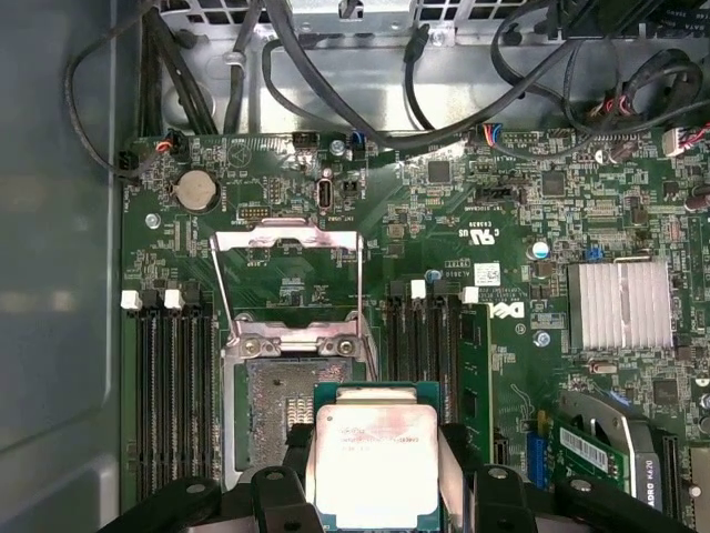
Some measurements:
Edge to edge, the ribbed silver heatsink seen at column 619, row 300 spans 4 cm.
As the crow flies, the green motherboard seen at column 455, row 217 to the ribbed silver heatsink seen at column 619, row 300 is 9 cm.
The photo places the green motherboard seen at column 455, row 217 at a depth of 22 cm.
